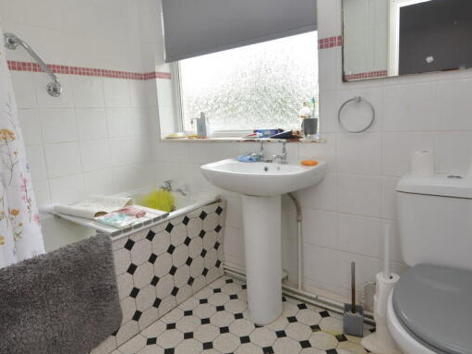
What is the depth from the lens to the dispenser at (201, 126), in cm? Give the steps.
Opposite edges: (200, 112), (202, 138)
Actual size parallel to the image plane ≈ 18.2 cm
Apparent size = √((202 - 200)² + (138 - 112)²) = 26 px
Focal length ≈ 300 px
Depth = focal length × actual size / apparent size = 300 × 18.2 / 26 = 210.0 cm
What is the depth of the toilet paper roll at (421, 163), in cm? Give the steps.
Opposite edges: (422, 150), (422, 176)
Actual size parallel to the image plane ≈ 10.7 cm
Apparent size = 176 - 150 = 26 px
Depth = focal length × actual size / apparent size = 300 × 10.7 / 26 = 123.5 cm
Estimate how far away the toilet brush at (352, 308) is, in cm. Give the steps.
Opposite edges: (353, 261), (353, 336)
Actual size parallel to the image plane ≈ 35.1 cm
Apparent size = 336 - 261 = 75 px
Depth = focal length × actual size / apparent size = 300 × 35.1 / 75 = 140.4 cm
